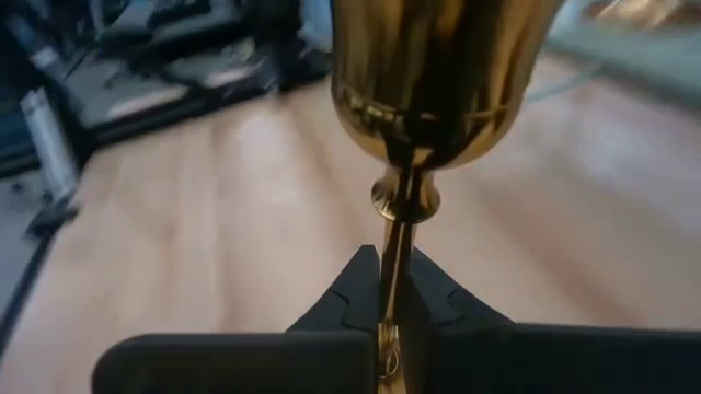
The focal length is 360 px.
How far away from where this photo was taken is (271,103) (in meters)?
0.57

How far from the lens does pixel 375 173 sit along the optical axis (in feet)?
1.29

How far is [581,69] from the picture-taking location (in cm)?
47.7

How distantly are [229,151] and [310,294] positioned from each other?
0.905 ft

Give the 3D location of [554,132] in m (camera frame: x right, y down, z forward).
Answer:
(0.229, -0.076, 0.389)

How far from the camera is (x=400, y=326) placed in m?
0.08

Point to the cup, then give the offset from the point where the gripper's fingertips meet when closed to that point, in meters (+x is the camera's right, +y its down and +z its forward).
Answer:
[436,66], offset (0.004, -0.041, -0.050)

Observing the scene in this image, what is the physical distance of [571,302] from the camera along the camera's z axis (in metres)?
0.25

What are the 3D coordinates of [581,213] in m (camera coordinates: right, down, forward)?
(0.201, 0.011, 0.304)

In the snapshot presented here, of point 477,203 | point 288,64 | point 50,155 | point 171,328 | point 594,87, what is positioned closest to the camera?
point 171,328

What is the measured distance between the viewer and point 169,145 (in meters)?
0.54

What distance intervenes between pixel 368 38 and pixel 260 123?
19.51 inches

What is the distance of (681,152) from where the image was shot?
33.5 centimetres

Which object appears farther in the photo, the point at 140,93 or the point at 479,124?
the point at 140,93

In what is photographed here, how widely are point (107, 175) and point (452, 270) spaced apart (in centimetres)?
48.8

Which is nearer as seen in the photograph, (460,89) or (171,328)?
(460,89)

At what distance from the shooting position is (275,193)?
401mm

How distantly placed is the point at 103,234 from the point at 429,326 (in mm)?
453
